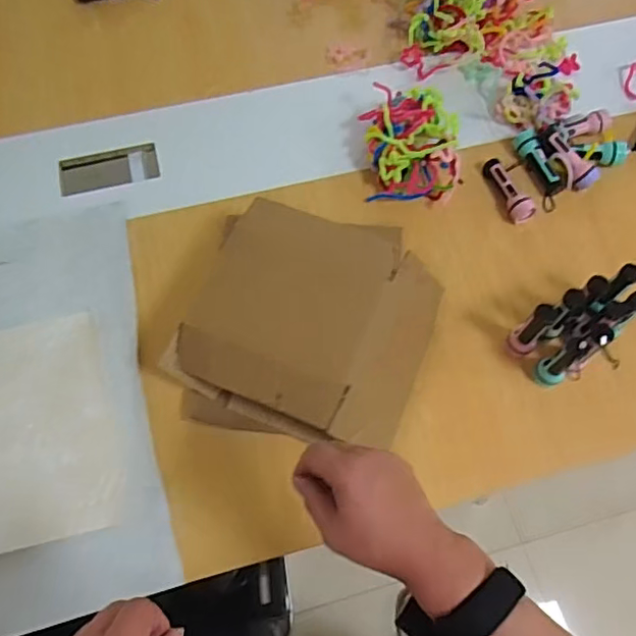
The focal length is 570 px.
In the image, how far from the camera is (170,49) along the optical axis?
1026mm

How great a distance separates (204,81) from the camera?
1.01 meters

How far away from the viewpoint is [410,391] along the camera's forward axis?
0.70 m

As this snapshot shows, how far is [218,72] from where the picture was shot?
1014 mm

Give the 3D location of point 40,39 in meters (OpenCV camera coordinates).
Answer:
(-0.489, -0.491, 1.006)

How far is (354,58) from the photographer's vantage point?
97.4 cm

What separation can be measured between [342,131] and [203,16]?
1.249 ft

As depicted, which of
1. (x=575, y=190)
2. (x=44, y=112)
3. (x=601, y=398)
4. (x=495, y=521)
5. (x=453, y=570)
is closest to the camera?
(x=453, y=570)

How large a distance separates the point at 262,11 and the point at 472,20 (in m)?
0.38

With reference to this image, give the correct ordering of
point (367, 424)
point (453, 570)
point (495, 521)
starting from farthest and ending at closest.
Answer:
1. point (495, 521)
2. point (367, 424)
3. point (453, 570)

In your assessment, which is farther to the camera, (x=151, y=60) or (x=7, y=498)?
(x=151, y=60)

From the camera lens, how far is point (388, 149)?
2.684ft

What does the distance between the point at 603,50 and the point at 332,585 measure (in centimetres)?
118.1

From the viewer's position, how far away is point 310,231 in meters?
0.70

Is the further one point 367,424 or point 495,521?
point 495,521

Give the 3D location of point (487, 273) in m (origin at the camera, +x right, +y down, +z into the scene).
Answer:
(0.238, -0.062, 0.802)

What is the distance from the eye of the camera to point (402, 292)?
0.69 metres

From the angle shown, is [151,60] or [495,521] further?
[495,521]

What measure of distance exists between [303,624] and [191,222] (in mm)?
929

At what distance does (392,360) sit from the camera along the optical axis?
68.2 cm

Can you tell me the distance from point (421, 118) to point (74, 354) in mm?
582

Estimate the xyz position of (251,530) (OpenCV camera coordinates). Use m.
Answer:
(-0.079, 0.252, 0.679)

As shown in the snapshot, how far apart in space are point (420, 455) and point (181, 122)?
0.61 m
